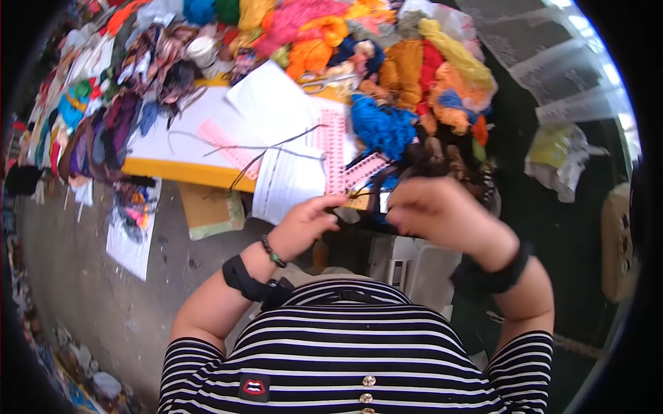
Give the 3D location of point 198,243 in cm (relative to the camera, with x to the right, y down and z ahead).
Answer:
(-81.2, 22.4, 118.7)

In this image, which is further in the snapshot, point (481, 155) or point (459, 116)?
point (481, 155)

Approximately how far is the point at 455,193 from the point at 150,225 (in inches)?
69.04

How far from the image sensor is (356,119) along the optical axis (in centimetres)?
66.9

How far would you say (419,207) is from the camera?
0.216m

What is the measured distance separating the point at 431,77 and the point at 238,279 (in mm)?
882

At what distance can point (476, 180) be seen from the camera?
2.056 feet

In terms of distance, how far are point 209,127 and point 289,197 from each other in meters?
0.380

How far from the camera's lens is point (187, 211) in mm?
811

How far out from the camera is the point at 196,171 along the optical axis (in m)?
0.626

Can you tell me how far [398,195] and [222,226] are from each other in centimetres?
78.0

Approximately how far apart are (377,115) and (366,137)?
0.093 meters

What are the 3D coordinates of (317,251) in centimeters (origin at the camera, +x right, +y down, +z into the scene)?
(-3.8, 25.5, 126.7)

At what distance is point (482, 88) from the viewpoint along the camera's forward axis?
1.890ft

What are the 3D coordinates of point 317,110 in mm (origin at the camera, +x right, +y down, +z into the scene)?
(-24, -340, 680)

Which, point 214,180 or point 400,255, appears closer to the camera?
point 214,180

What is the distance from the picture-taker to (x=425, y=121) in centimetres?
68.5

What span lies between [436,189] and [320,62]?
2.252ft

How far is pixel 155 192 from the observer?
3.911 ft

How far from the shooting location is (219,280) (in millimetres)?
280
